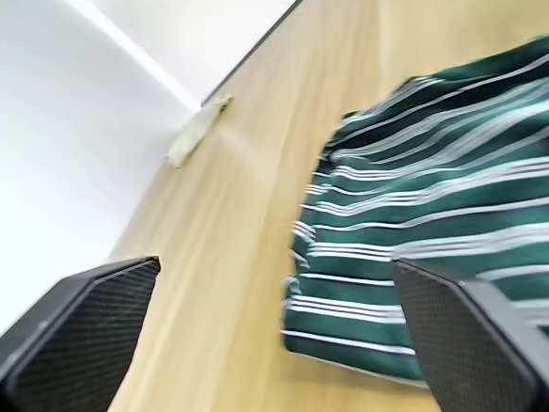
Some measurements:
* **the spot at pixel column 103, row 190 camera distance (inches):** 29
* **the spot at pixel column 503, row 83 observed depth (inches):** 7
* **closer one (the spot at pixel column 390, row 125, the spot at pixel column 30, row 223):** spot at pixel column 390, row 125
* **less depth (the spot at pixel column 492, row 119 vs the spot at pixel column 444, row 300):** spot at pixel column 444, row 300
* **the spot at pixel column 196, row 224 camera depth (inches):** 17
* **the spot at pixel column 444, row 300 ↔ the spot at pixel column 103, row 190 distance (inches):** 33
